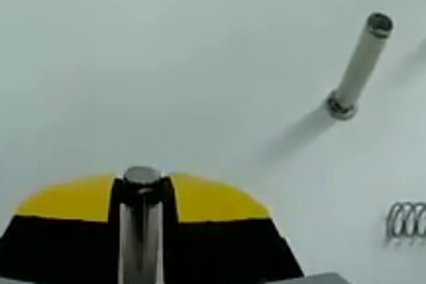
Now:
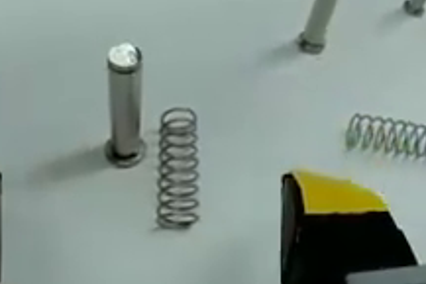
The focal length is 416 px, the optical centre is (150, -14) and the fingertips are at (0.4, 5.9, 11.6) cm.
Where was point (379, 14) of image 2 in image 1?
[411, 48]
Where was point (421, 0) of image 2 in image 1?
out of view
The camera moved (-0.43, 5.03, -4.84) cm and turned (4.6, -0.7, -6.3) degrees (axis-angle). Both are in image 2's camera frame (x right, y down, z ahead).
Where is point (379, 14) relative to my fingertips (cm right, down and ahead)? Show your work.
In image 1: (411, 48)
Lens distortion: too large to triangulate
Estimated depth ≈ 25.0 cm
Right of the camera ≈ 15.5 cm
Down from the camera ≈ 1.9 cm
Offset = (right, down, depth) - fingertips = (15.5, 1.9, 25.0) - (0.4, 5.9, 11.6) = (15.1, -4.0, 13.4) cm
Between the fingers? no
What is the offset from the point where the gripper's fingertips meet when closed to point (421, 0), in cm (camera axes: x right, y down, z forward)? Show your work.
In image 1: out of view, so can't triangulate
Estimated depth ≈ 24.5 cm
Right of the camera ≈ 18.9 cm
Down from the camera ≈ 1.0 cm
Offset = (right, down, depth) - fingertips = (18.9, 1.0, 24.5) - (0.4, 5.9, 11.6) = (18.5, -4.9, 12.9) cm
Between the fingers? no
